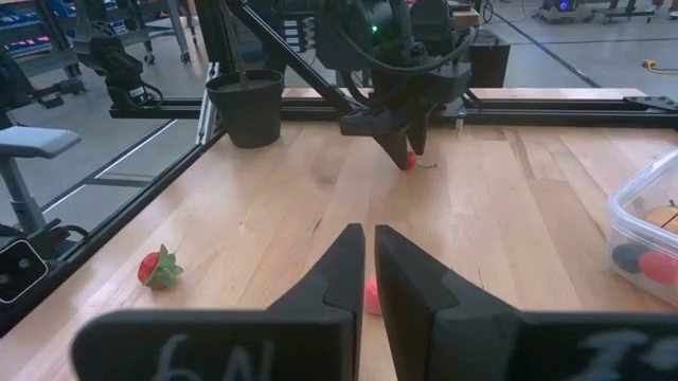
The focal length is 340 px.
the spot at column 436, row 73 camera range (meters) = 0.4
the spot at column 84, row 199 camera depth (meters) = 2.0
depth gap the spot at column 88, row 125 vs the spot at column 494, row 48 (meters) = 1.0
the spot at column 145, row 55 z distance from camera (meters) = 3.9
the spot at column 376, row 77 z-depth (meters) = 0.4
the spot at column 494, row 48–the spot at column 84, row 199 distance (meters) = 2.7
